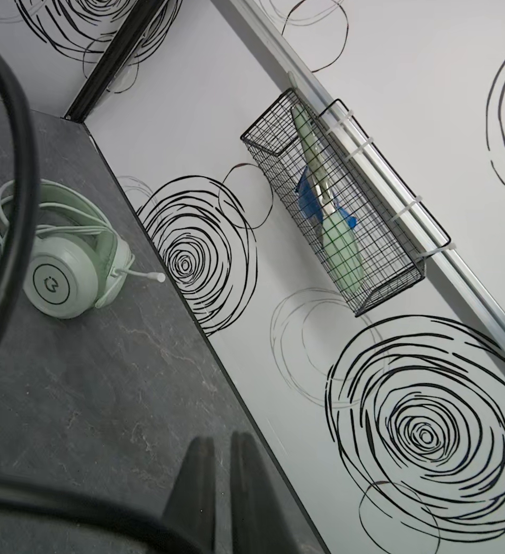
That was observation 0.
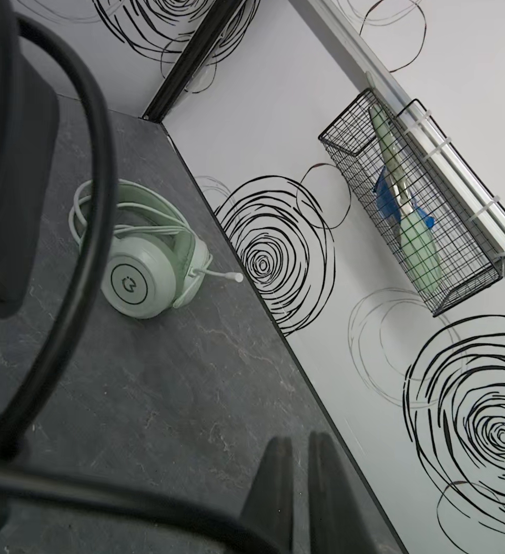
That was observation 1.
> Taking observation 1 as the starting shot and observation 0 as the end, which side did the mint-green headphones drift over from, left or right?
right
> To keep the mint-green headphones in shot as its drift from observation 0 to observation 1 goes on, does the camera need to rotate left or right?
right
